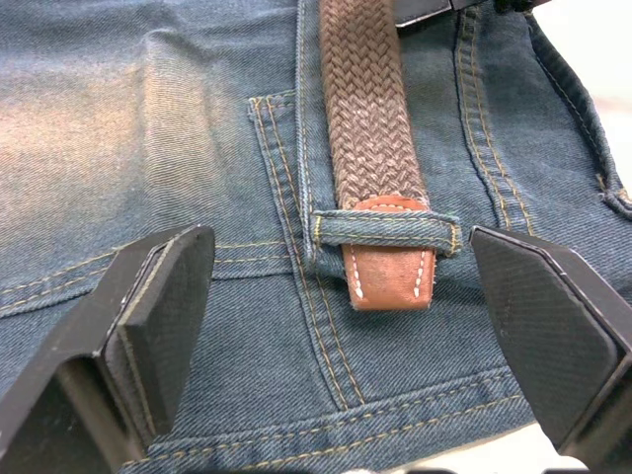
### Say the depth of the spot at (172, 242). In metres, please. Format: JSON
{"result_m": 0.081}

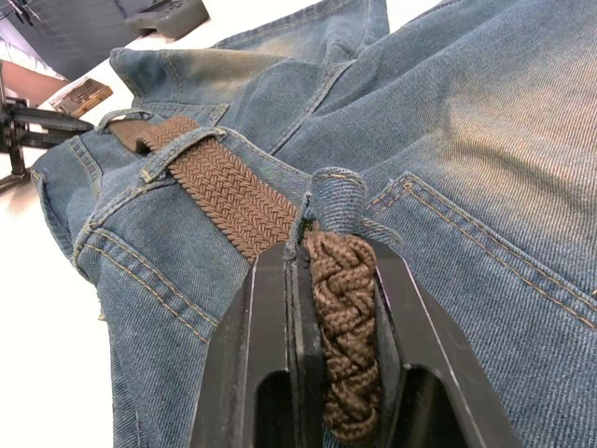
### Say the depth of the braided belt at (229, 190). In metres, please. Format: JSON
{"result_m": 0.142}

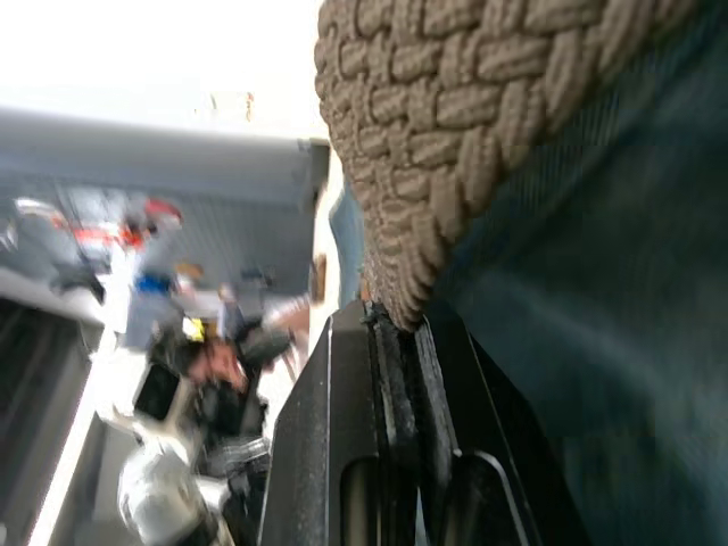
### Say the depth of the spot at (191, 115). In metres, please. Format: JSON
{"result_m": 0.763}

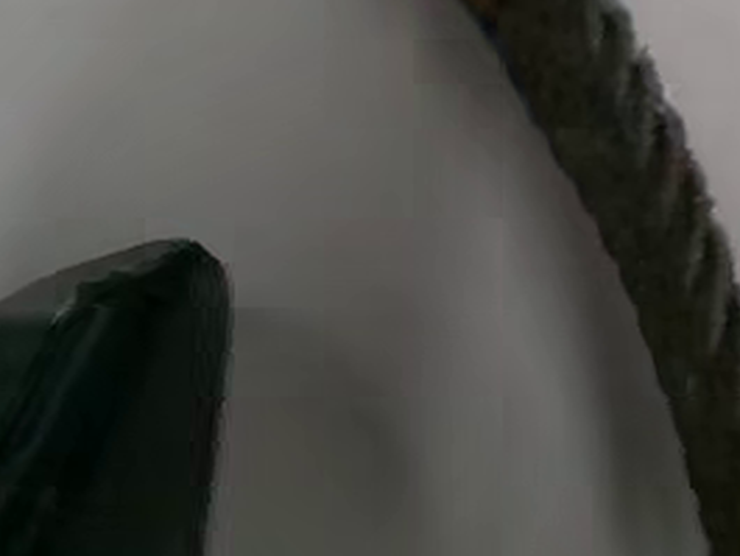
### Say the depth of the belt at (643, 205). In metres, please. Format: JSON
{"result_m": 0.083}

